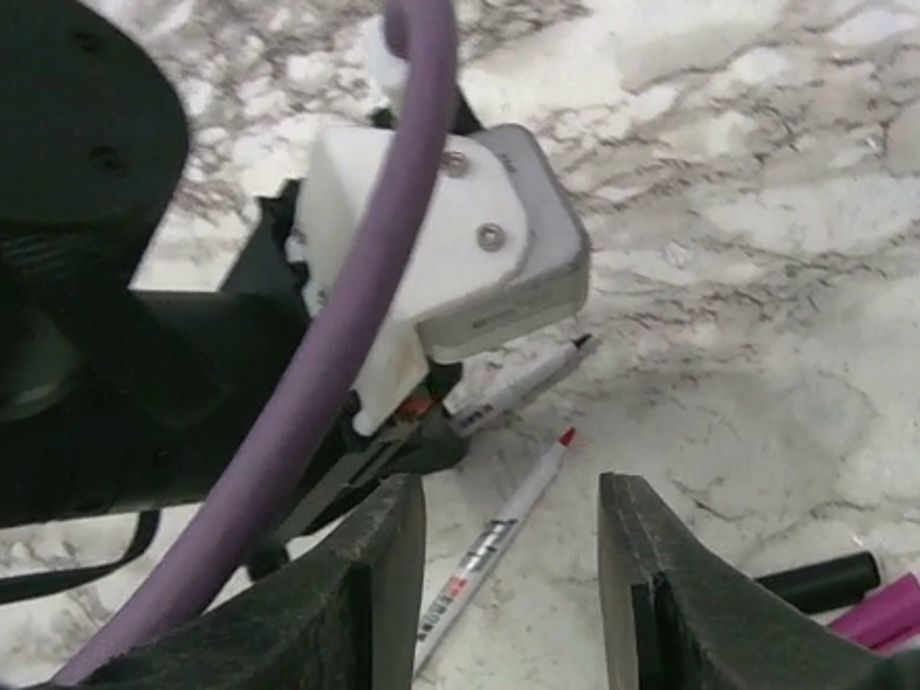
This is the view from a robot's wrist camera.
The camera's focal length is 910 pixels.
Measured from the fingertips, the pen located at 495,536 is 7.2 inches away.
